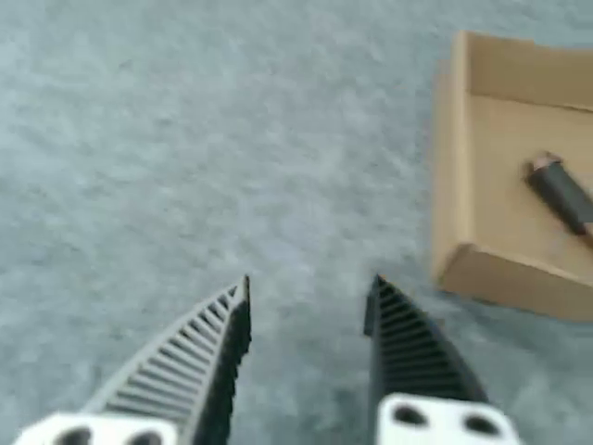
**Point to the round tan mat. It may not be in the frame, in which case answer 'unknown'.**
unknown

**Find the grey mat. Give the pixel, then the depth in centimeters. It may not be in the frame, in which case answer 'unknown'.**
(185, 140), 22.6 centimeters

